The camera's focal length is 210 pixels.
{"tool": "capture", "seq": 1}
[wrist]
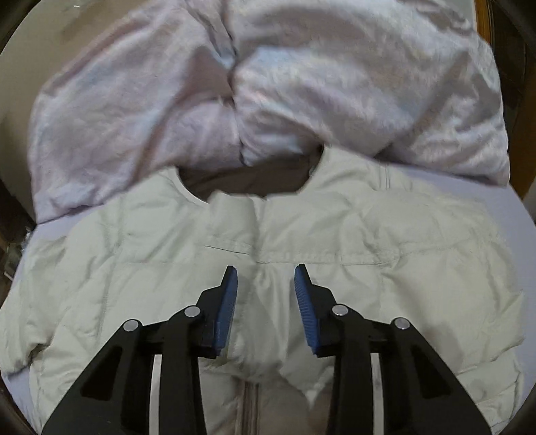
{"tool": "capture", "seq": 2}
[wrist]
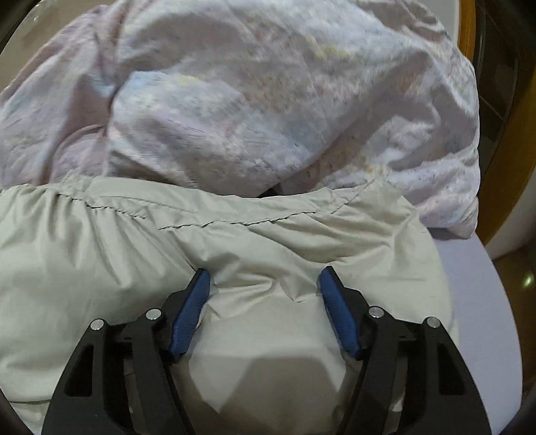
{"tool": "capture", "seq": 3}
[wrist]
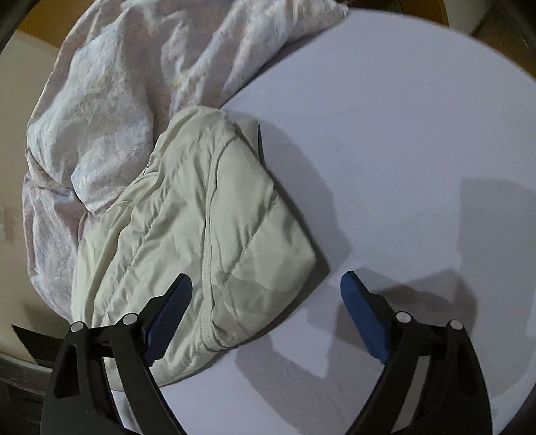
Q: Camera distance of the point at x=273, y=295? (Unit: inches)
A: 4.6in
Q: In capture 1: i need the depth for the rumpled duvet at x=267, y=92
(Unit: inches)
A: 9.0in
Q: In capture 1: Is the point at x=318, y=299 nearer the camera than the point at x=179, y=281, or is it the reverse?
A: the point at x=318, y=299
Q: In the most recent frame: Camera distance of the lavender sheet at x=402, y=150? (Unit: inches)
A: 4.6in
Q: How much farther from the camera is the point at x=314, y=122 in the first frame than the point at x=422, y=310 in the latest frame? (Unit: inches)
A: 6.1in
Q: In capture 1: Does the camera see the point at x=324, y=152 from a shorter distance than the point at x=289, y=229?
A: no
